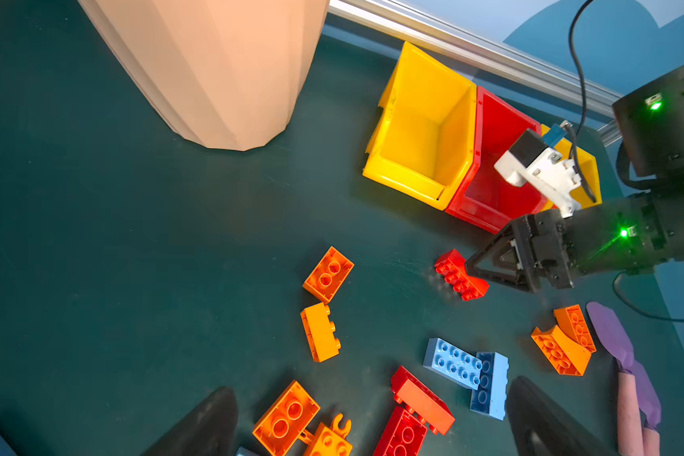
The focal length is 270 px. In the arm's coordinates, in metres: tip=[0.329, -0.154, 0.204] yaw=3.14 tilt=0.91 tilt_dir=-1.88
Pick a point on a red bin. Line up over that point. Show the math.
Red bin: at (495, 130)
Where the gripper would land: (291, 373)
Error right in the image ≈ 0.278 m
Error up in the image ≈ 0.323 m
Image right, in the arm's axes = (cos(yaw), sin(yaw)) = (cos(3.14), sin(3.14)) = (-1.000, 0.002)
Image up, in the arm's axes = (-sin(yaw), cos(yaw)) = (-0.002, -1.000)
Move = error right * image right + error up * image up = 0.278 * (-1.000, 0.002) + 0.323 * (-0.002, -1.000) = (-0.279, -0.322) m
Goal = tip + move = (0.329, -0.154) + (-0.279, -0.322) = (0.050, -0.476) m
Distance to move = sqrt((-0.279)^2 + (-0.322)^2) = 0.426 m
Lined up before the move (within 0.02 m)? 0.426 >= 0.02, so no
